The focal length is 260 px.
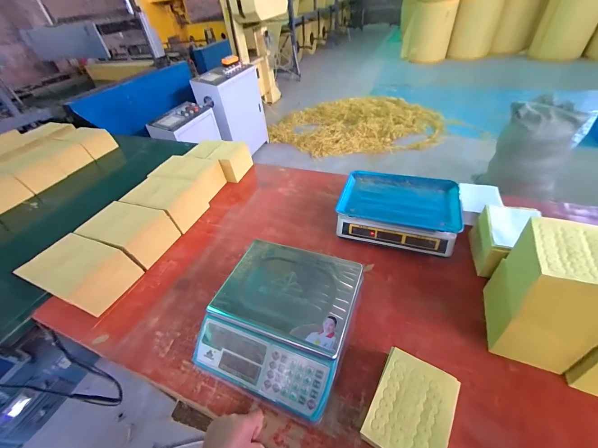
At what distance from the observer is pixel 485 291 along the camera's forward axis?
62.1cm

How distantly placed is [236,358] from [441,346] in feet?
1.398

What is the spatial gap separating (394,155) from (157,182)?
2.309 m

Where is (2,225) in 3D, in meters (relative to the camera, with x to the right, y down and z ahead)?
(-1.218, 0.005, 1.074)

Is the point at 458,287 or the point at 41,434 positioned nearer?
the point at 458,287

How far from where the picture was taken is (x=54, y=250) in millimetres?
733

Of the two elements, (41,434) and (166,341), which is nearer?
(166,341)

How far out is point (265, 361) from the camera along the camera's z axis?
510mm

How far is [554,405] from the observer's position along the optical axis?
1.520ft

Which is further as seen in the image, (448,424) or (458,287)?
(458,287)

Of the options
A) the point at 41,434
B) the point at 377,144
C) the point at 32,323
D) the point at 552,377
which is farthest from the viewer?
the point at 377,144

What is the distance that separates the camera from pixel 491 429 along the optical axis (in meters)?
0.429

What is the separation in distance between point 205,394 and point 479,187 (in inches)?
37.23

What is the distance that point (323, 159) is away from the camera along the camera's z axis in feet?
8.881

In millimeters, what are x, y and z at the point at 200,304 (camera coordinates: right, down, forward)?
(-266, 216, 705)

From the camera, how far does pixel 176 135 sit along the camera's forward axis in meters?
1.959

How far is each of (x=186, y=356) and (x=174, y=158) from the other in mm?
775

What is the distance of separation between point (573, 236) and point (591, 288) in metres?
0.103

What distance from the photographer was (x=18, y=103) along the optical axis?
5.934 feet

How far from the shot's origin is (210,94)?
2.317m

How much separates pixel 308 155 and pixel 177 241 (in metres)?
2.104

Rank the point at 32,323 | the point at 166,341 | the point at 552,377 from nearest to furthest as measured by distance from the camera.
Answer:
the point at 552,377, the point at 166,341, the point at 32,323

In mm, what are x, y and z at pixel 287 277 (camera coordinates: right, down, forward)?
(-28, 125, 606)
